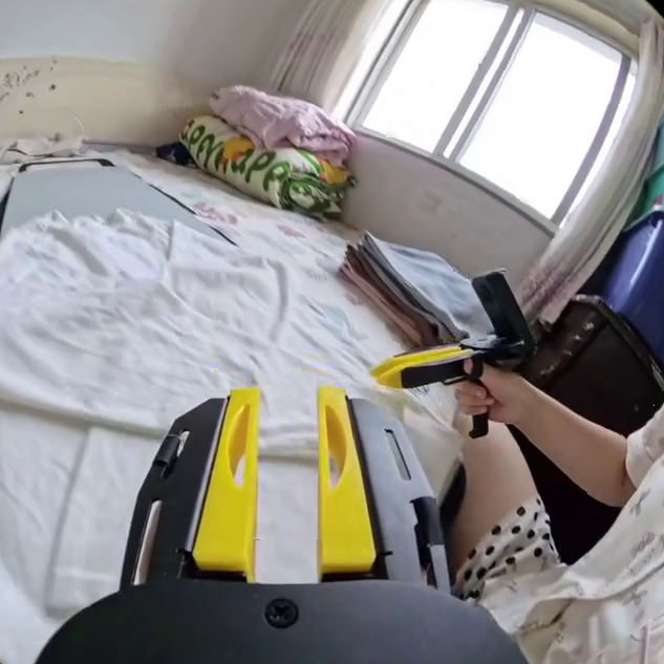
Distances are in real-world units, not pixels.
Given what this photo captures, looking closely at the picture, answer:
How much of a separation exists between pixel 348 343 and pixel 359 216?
2.103 metres

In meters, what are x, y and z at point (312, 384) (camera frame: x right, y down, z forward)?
(-0.036, 0.096, 0.536)

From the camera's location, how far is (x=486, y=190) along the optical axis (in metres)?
1.953

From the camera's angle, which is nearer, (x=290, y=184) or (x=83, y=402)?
(x=83, y=402)

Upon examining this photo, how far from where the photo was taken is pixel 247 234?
1.156 metres

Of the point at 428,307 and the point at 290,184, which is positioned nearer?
the point at 428,307

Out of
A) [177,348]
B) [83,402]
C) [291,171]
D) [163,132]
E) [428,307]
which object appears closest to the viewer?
[83,402]

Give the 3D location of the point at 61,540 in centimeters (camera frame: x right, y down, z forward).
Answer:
(-26.6, 19.7, 15.8)

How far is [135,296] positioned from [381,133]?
284.6cm

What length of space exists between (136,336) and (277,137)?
201.6cm

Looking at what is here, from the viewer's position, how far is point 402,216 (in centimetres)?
234.4

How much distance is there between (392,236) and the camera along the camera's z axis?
2.409 metres

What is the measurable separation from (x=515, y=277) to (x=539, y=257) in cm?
23.5

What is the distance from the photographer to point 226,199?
1603 mm

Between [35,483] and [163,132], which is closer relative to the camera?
[35,483]

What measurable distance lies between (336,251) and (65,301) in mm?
1368

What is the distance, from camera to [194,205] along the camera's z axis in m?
1.249

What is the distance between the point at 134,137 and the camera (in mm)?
2166

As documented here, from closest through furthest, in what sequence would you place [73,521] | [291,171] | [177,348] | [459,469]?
[73,521] < [177,348] < [459,469] < [291,171]

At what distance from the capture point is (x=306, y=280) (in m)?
1.007

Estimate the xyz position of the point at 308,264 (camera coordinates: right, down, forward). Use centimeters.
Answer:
(-8.7, -26.7, 116.2)

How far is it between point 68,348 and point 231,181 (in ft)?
6.923

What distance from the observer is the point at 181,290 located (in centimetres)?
58.0
